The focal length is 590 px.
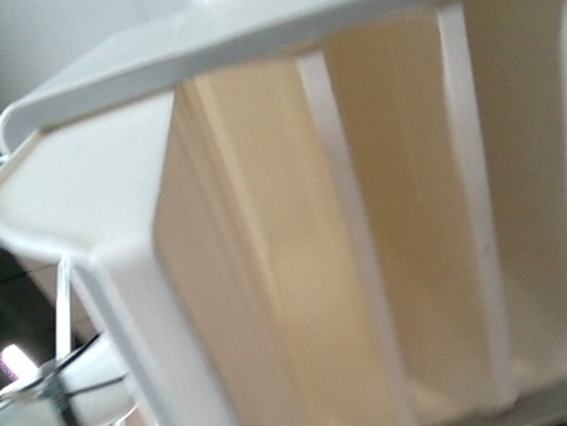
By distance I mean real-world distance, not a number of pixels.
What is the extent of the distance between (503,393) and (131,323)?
11.97 inches

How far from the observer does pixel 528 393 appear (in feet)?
1.220

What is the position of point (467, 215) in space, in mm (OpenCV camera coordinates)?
(103, 1, 325)

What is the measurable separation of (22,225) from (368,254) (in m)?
0.195

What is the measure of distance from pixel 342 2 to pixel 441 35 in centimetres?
5.4

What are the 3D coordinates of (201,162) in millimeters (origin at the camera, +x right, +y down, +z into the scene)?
(-35, -21, 254)

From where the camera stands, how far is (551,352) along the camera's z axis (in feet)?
1.260

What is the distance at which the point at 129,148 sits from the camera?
0.193 metres

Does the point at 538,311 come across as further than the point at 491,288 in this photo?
Yes

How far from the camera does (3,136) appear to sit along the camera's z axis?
0.825 feet

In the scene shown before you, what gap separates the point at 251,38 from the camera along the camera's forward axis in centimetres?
25.0

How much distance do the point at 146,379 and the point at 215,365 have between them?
1.6cm

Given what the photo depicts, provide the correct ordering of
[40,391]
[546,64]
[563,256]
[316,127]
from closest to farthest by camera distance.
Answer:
[316,127] < [546,64] < [563,256] < [40,391]

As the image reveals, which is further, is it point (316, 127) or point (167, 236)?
point (316, 127)

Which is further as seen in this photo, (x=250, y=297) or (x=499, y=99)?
(x=499, y=99)

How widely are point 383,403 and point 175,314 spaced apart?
0.264 meters

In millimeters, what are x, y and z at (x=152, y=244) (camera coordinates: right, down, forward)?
(-27, 7, 124)

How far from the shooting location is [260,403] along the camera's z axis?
18.2 cm

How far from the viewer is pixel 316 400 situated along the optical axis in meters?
0.365

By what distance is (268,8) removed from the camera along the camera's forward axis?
0.300 meters

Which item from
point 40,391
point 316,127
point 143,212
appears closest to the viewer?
point 143,212

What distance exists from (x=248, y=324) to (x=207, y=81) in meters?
0.118

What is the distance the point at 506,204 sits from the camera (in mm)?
354
